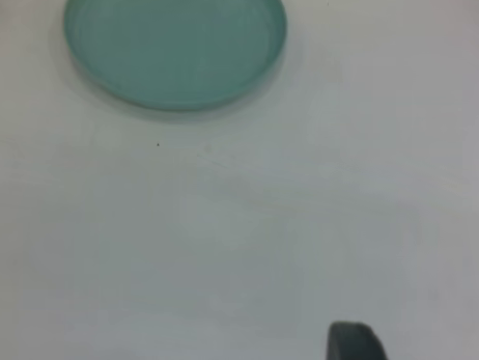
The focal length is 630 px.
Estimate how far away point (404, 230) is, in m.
0.49
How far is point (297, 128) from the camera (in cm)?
53.9
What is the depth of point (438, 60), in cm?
58.3
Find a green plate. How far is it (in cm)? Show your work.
Location: (170, 32)
Edges: (65, 33), (285, 33)
Size in the image = 285 - 65 = 220 px
Physical size ≈ 19.9 cm
Distance from the camera = focal length · physical size / size in the image = 630 · 19.9 / 220 = 57.0 cm
